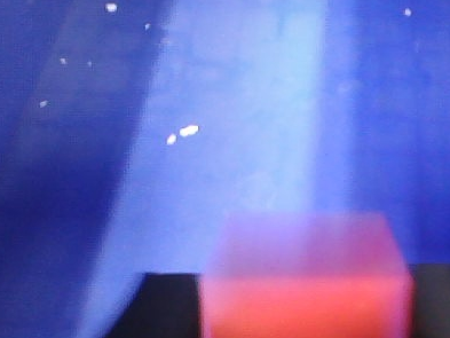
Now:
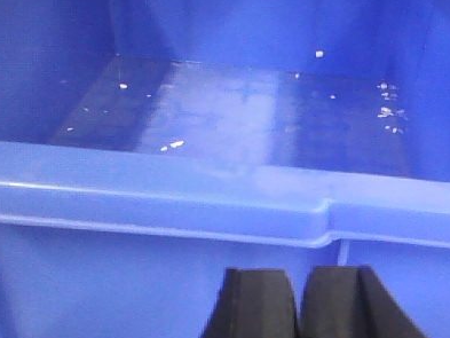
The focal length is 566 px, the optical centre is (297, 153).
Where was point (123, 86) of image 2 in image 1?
[111, 7]
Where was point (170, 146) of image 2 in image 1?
[179, 134]
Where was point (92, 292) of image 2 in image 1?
out of view
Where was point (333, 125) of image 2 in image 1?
[408, 75]
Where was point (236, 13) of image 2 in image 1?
out of view
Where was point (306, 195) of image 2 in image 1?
out of view
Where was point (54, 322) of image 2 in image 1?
out of view
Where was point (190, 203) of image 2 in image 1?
out of view
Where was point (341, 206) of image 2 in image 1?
out of view
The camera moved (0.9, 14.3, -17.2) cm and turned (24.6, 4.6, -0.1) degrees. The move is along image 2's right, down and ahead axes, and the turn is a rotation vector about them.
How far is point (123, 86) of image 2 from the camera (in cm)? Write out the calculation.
Match in image 1: (111, 7)
Lens distortion: small
Without the rotation = (111, 7) rotated by (-24.6, -4.6, 0.1) degrees = (62, 253)
Disparity in y = 253 − 86 = 167 px
Pixels from centre = 253 − 153 = 100 px
Depth = (focal length × move down − pixels from centre × move ahead) / disparity = (566 × 14.3 − 100 × (-17.2)) / 167 = (8093.8 − (-1720)) / 167 = 9813.8 / 167 = 58.8 cm
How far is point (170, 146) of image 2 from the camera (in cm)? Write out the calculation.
Match in image 1: (179, 134)
Lens distortion: small
Without the rotation = (179, 134) rotated by (-24.6, -4.6, 0.1) degrees = (118, 392)
Disparity in y = 392 − 146 = 246 px
Pixels from centre = 392 − 153 = 239 px
Depth = (focal length × move down − pixels from centre × move ahead) / disparity = (566 × 14.3 − 239 × (-17.2)) / 246 = (8093.8 − (-4110.8)) / 246 = 12204.6 / 246 = 49.6 cm
